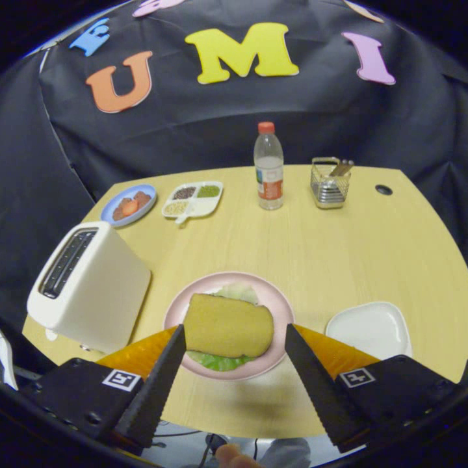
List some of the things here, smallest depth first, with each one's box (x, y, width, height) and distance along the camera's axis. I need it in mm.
- white toaster: [27, 221, 124, 132], 230 mm
- white divided dish: [325, 302, 88, 58], 243 mm
- bread slice: [183, 294, 91, 64], 267 mm
- pink plate: [164, 272, 130, 108], 318 mm
- green lettuce: [187, 282, 71, 89], 326 mm
- plastic bottle: [254, 122, 29, 88], 389 mm
- wire basket: [310, 157, 40, 52], 441 mm
- white divided dish: [162, 181, 62, 37], 528 mm

